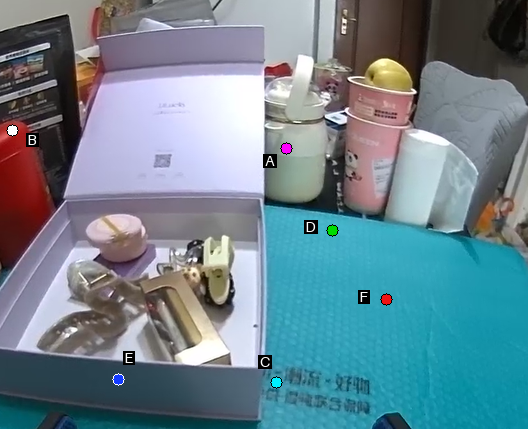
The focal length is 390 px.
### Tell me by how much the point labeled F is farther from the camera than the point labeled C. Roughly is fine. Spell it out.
Nine centimetres

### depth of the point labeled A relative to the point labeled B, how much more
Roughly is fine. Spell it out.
Thirteen centimetres

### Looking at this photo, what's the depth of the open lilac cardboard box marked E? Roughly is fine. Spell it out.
Twenty-three centimetres

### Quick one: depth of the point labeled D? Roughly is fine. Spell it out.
Forty-five centimetres

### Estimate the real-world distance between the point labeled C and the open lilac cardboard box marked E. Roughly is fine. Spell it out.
Twelve centimetres

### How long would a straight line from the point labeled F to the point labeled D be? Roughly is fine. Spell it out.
Twelve centimetres

